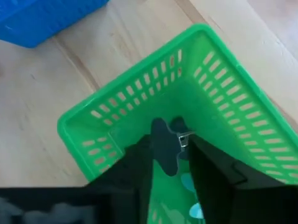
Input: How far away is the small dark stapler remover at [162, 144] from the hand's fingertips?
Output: ~2.0 centimetres
